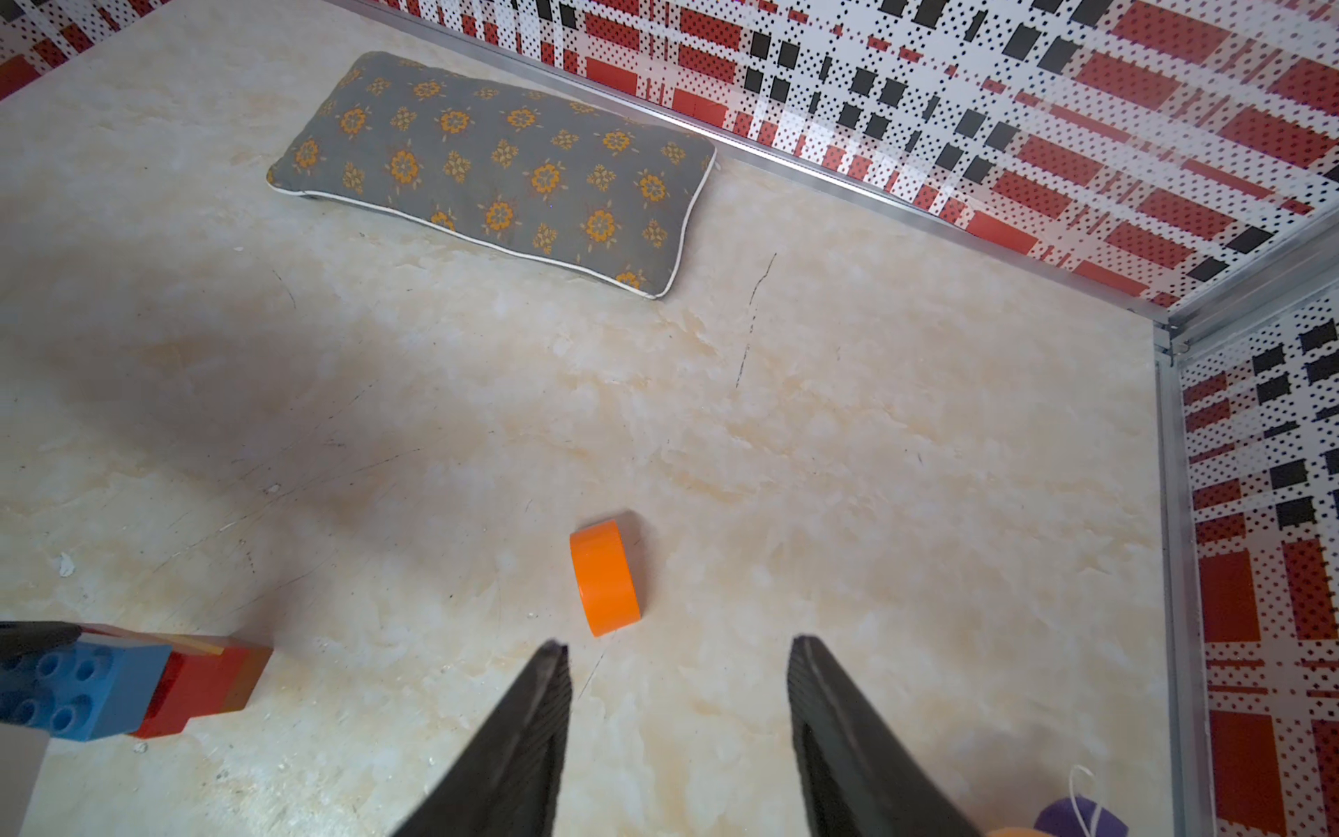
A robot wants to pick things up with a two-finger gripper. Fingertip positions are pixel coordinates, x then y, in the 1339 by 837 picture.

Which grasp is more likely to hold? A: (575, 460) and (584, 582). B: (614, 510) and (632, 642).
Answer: B

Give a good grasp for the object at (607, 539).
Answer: [[565, 592], [642, 564]]

